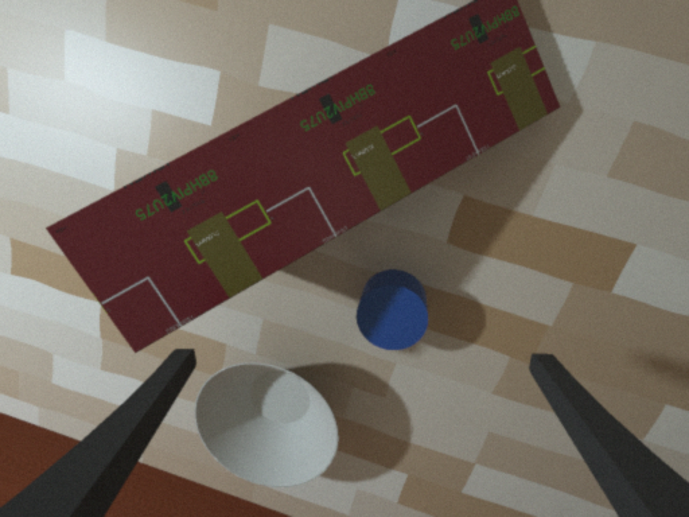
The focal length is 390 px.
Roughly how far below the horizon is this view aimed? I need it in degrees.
about 70°
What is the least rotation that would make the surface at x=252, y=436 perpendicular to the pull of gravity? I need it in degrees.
about 51°
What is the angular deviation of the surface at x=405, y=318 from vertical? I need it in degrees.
about 90°
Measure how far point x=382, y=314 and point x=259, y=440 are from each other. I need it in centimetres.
about 14.8 centimetres
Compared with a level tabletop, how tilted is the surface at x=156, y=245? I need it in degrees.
about 22°
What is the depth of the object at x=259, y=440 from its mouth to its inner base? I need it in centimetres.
about 3.3 centimetres
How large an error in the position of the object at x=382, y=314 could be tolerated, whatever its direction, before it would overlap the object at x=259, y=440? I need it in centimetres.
about 4.6 centimetres
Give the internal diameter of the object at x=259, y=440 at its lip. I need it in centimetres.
about 9.9 centimetres
